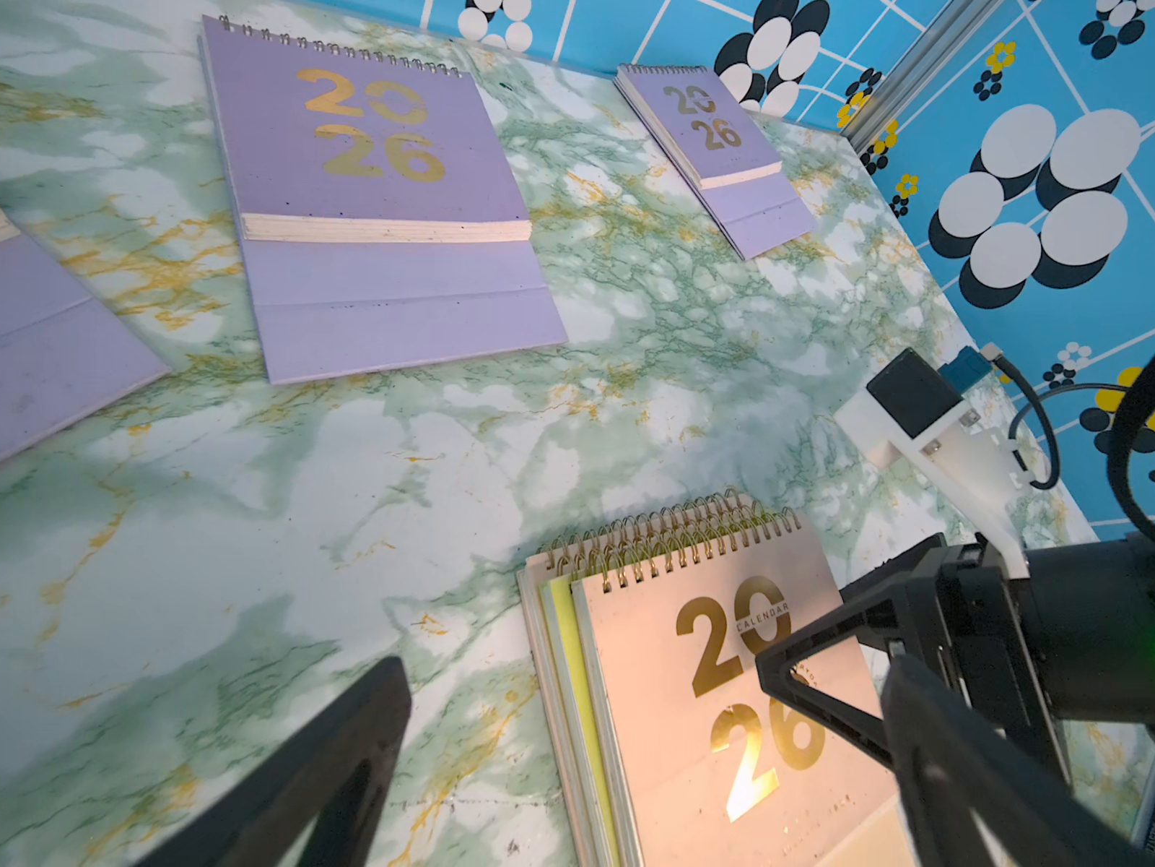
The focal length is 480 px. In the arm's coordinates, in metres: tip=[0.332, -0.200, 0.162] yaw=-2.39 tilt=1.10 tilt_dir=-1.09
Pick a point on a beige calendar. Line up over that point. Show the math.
Beige calendar: pixel (702, 774)
Where the gripper would land: (472, 712)
Offset right in the picture ≈ 0.091 m
Offset up in the picture ≈ -0.021 m
Picture right, in the arm's axes = (cos(yaw), sin(yaw)) = (cos(-2.39), sin(-2.39)) = (-0.731, -0.683)
Picture up, in the arm's axes = (-sin(yaw), cos(yaw)) = (0.683, -0.731)
Move = offset right * picture right + offset up * picture up = 0.091 * (-0.731, -0.683) + (-0.021) * (0.683, -0.731) = (-0.081, -0.047) m
New position = tip + move = (0.332, -0.200) + (-0.081, -0.047) = (0.251, -0.247) m
Distance to move = sqrt((-0.081)^2 + (-0.047)^2) = 0.094 m
Lined up already (within 0.02 m)? 0.094 >= 0.02, so no
